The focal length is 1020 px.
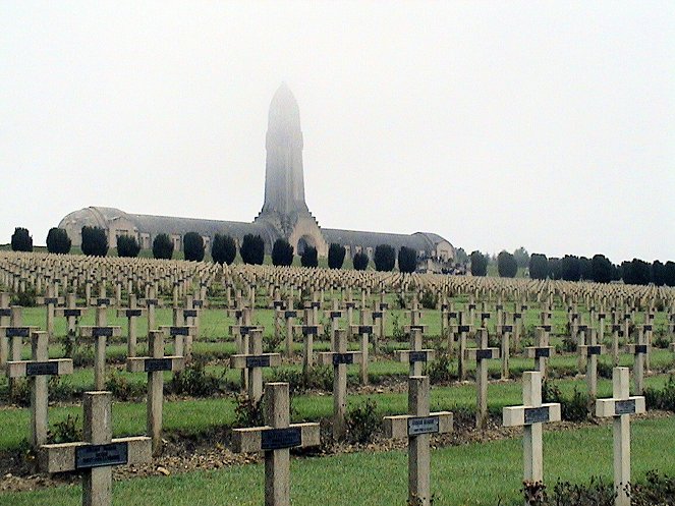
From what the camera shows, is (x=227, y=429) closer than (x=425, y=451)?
No

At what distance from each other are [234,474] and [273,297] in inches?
725

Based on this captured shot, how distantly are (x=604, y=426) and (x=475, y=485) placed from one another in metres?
3.99

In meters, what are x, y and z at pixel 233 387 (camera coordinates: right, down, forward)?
(-1.37, 1.78, 13.51)

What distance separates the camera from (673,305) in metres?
30.5

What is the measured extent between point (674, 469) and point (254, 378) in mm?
4200

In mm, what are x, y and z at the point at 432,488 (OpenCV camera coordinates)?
(780, 1938, 8414)

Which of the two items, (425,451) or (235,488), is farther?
(235,488)

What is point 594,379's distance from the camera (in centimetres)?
1281

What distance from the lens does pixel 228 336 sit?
760 inches

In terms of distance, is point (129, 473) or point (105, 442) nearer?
point (105, 442)

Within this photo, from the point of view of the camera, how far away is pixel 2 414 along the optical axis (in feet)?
35.7

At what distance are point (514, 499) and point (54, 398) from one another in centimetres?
626

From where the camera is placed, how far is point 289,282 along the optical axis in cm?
3497

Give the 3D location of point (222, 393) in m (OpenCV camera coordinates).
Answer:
(-1.49, 1.81, 13.19)

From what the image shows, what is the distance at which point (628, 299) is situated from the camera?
34844 mm

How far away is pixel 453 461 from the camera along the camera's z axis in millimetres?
9648

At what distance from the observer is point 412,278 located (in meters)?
46.0

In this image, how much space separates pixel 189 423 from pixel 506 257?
59531mm

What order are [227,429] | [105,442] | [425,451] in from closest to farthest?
1. [105,442]
2. [425,451]
3. [227,429]

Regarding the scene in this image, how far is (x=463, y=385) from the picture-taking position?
14.8 meters

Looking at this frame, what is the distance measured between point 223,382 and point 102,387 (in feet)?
7.04

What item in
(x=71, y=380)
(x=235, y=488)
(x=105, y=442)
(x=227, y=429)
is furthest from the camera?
(x=71, y=380)
